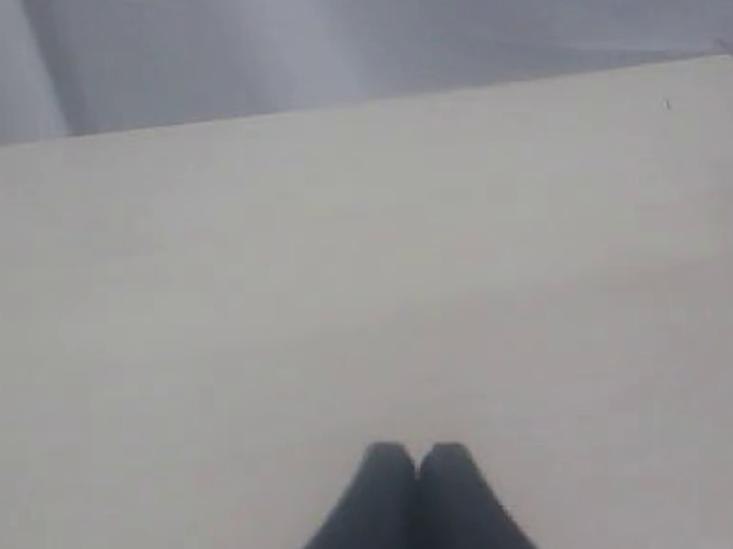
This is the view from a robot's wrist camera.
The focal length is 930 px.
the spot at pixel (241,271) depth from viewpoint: 49 cm
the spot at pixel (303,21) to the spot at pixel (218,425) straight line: 39 cm
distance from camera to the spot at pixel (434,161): 57 cm
